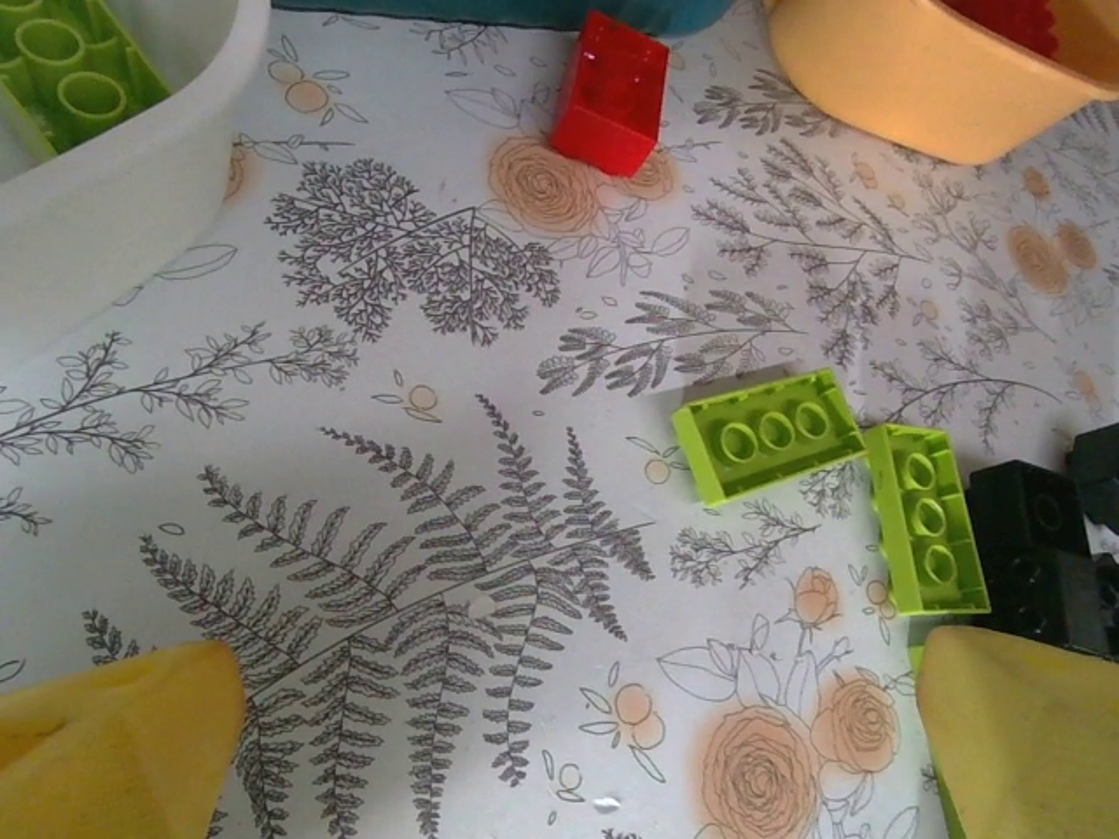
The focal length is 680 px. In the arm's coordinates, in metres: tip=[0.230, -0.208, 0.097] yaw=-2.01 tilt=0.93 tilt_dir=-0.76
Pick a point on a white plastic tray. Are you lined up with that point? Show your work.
White plastic tray: pixel (91, 219)
Going straight down, the gripper lands at: (442, 691)
Error right in the picture ~ -0.081 m
Error up in the picture ~ 0.076 m
Picture right, in the arm's axes = (cos(yaw), sin(yaw)) = (cos(-2.01), sin(-2.01)) = (-0.425, -0.905)
Picture up, in the arm's axes = (-sin(yaw), cos(yaw)) = (0.905, -0.425)
Move = error right * picture right + error up * picture up = -0.081 * (-0.425, -0.905) + 0.076 * (0.905, -0.425) = (0.103, 0.041) m
Goal = tip + move = (0.230, -0.208) + (0.103, 0.041) = (0.333, -0.167) m
Length of the move = sqrt(0.103**2 + 0.041**2) = 0.111 m
Lined up (within 0.02 m)? 0.111 >= 0.02, so no
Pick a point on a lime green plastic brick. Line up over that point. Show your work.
Lime green plastic brick: pixel (752, 437)
Going straight down, the gripper lands at: (442, 691)
Error right in the picture ~ 0.089 m
Error up in the picture ~ 0.073 m
Picture right, in the arm's axes = (cos(yaw), sin(yaw)) = (cos(-2.01), sin(-2.01)) = (-0.425, -0.905)
Picture up, in the arm's axes = (-sin(yaw), cos(yaw)) = (0.905, -0.425)
Move = error right * picture right + error up * picture up = 0.089 * (-0.425, -0.905) + 0.073 * (0.905, -0.425) = (0.028, -0.112) m
Goal = tip + move = (0.230, -0.208) + (0.028, -0.112) = (0.258, -0.320) m
Length of the move = sqrt(0.028**2 + (-0.112)**2) = 0.115 m
Lined up before the move (within 0.02 m)? 0.115 >= 0.02, so no
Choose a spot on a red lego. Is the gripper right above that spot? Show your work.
Red lego: pixel (612, 95)
Going straight down, the gripper lands at: (442, 691)
Error right in the picture ~ 0.038 m
Error up in the picture ~ 0.182 m
Picture right, in the arm's axes = (cos(yaw), sin(yaw)) = (cos(-2.01), sin(-2.01)) = (-0.425, -0.905)
Picture up, in the arm's axes = (-sin(yaw), cos(yaw)) = (0.905, -0.425)
Move = error right * picture right + error up * picture up = 0.038 * (-0.425, -0.905) + 0.182 * (0.905, -0.425) = (0.149, -0.112) m
Goal = tip + move = (0.230, -0.208) + (0.149, -0.112) = (0.379, -0.320) m
Length of the move = sqrt(0.149**2 + (-0.112)**2) = 0.186 m
Lined up (within 0.02 m)? 0.186 >= 0.02, so no
